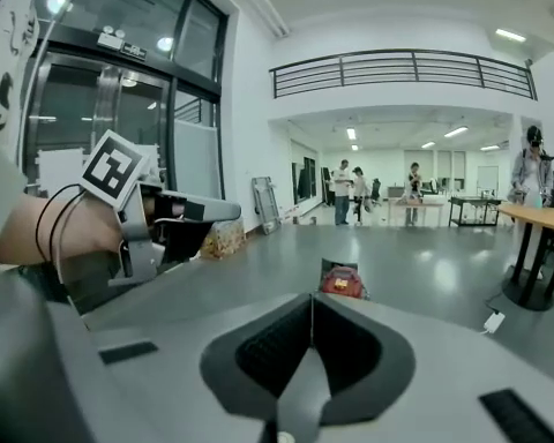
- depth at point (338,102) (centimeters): 280.5
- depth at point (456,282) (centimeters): 111.0
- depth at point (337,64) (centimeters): 269.3
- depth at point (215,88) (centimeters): 247.6
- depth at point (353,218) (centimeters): 452.7
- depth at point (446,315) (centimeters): 84.5
